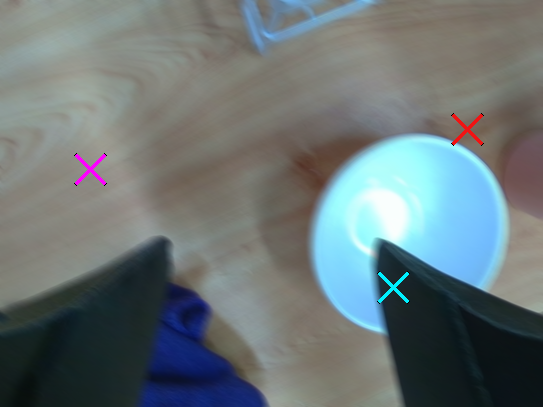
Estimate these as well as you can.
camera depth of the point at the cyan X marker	5 inches.
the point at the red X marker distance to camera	11 inches.
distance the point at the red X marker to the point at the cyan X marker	8 inches.
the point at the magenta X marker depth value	10 inches.
